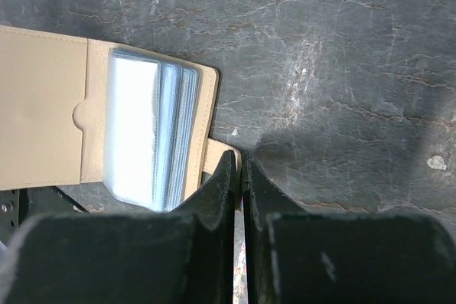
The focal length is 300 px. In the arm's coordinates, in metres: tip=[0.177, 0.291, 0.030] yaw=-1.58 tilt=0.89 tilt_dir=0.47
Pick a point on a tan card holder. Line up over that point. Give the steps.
Tan card holder: pixel (53, 74)
Where the gripper would land: (257, 151)
Error right in the picture ~ -0.114 m
Error up in the picture ~ 0.044 m
Picture right, in the arm's axes = (cos(yaw), sin(yaw)) = (cos(-1.58), sin(-1.58)) = (-0.009, -1.000)
Picture up, in the arm's axes = (-sin(yaw), cos(yaw)) = (1.000, -0.009)
Move = error right * picture right + error up * picture up = -0.114 * (-0.009, -1.000) + 0.044 * (1.000, -0.009) = (0.045, 0.114) m
Goal = tip + move = (0.177, 0.291) + (0.045, 0.114) = (0.222, 0.405) m
Length of the move = sqrt(0.045**2 + 0.114**2) = 0.123 m
Lined up before moving (within 0.02 m)? 0.123 >= 0.02, so no
